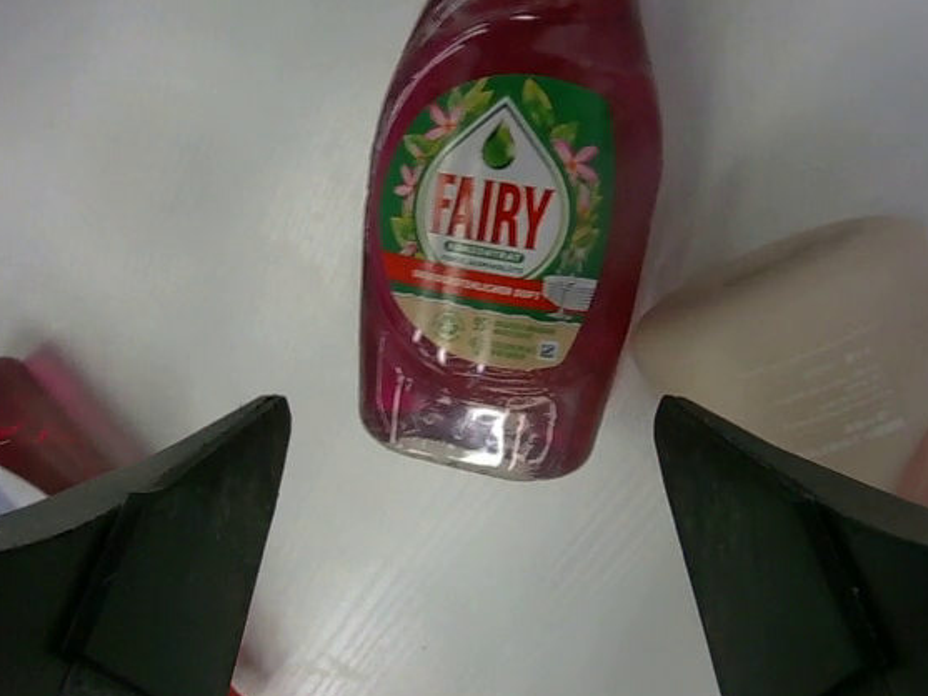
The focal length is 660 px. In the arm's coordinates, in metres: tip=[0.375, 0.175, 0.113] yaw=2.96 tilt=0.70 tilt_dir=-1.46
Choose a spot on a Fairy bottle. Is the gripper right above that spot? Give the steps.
Fairy bottle: at (503, 220)
Going straight down, the gripper lands at: (510, 357)
Gap right in the image ≈ -0.002 m
Gap up in the image ≈ 0.041 m
Image right, in the arm's axes = (cos(yaw), sin(yaw)) = (cos(2.96), sin(2.96)) = (-0.984, 0.181)
Image up, in the arm's axes = (-sin(yaw), cos(yaw)) = (-0.181, -0.984)
Move = gap right * image right + gap up * image up = -0.002 * (-0.984, 0.181) + 0.041 * (-0.181, -0.984) = (-0.005, -0.041) m
Target = tip + move = (0.375, 0.175) + (-0.005, -0.041) = (0.370, 0.134) m
Distance to move = sqrt((-0.005)^2 + (-0.041)^2) = 0.041 m
Lined up (within 0.02 m)? 0.041 >= 0.02, so no
